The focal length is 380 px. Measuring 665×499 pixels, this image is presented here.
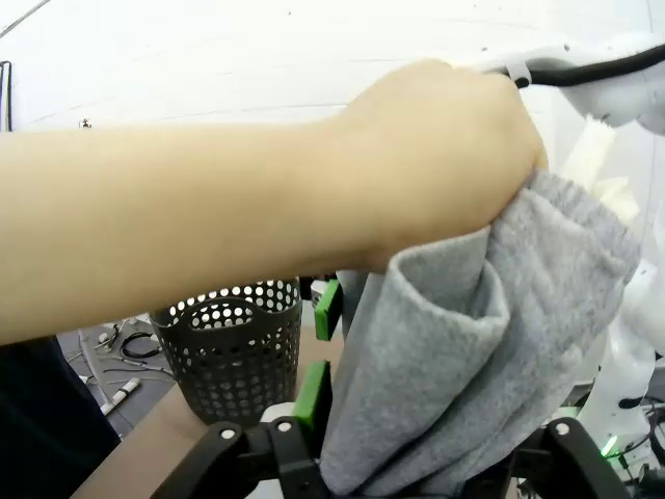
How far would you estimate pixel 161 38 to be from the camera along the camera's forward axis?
174.4cm

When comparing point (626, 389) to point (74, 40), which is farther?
point (74, 40)

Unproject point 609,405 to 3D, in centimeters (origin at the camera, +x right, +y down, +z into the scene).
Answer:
(51.2, 27.9, 51.6)

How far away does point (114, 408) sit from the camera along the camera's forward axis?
1.70 m

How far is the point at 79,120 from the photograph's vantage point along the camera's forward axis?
6.553 feet

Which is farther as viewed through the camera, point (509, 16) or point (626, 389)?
point (509, 16)

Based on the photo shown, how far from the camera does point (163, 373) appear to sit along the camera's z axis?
198.3 centimetres

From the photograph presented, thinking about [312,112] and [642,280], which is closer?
[642,280]

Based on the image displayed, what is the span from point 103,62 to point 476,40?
7.107 feet

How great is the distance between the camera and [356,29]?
1.58m

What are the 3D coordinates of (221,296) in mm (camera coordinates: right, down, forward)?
(-195, 75, 648)

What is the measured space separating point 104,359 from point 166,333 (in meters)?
2.13

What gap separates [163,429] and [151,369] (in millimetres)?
1737

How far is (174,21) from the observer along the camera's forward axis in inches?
66.95

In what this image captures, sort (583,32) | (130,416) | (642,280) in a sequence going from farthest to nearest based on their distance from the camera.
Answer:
(130,416) > (583,32) > (642,280)

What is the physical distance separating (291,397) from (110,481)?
12.85 inches

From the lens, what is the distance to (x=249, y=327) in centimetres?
45.2

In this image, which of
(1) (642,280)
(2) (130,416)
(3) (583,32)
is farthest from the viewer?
(2) (130,416)

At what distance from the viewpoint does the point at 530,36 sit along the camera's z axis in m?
1.42

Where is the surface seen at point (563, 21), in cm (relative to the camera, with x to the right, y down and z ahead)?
(113.7, -114.0, 132.9)

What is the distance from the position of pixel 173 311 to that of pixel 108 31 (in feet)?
7.32

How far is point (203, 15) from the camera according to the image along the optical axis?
166.9cm

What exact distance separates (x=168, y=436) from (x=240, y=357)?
0.21 meters
